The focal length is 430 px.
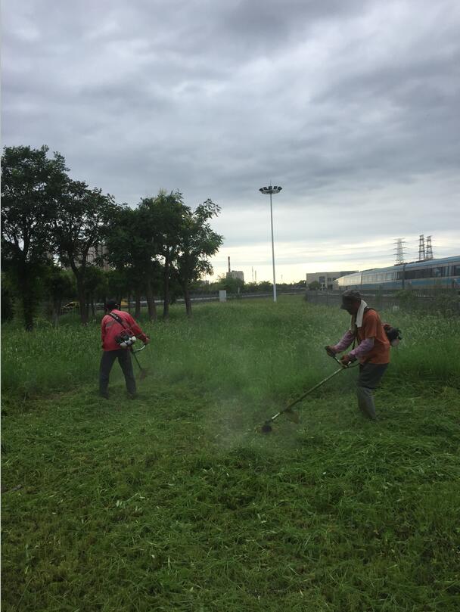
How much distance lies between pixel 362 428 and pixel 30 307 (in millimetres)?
21718

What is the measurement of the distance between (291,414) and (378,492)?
1638 mm

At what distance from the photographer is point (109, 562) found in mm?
2742

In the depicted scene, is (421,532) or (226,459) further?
(226,459)

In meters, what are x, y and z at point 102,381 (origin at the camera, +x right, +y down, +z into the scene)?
(-1.98, 1.17, 6.64)

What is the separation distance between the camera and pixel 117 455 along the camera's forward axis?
14.5ft

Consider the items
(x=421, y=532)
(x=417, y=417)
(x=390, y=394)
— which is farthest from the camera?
(x=390, y=394)

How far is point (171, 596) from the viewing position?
2471 millimetres

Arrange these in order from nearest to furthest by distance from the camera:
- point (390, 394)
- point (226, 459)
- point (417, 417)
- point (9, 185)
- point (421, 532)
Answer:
point (421, 532)
point (226, 459)
point (417, 417)
point (390, 394)
point (9, 185)

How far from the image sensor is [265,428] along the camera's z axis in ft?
15.8

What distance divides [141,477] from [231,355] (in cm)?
474

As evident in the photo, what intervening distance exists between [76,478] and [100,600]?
1.63 meters

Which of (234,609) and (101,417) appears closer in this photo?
(234,609)

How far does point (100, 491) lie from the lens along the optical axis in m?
3.63

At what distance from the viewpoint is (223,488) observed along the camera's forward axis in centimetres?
368

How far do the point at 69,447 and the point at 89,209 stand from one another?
20.5 meters

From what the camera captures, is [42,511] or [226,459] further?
[226,459]

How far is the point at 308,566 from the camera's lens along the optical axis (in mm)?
2672

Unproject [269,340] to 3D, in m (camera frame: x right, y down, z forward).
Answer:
(0.96, 0.82, 10.31)

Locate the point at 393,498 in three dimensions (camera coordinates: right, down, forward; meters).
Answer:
(1.26, 1.49, 3.31)

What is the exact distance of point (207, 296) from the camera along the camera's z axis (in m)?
61.7

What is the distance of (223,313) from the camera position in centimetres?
2116

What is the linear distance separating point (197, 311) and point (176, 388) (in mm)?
20599
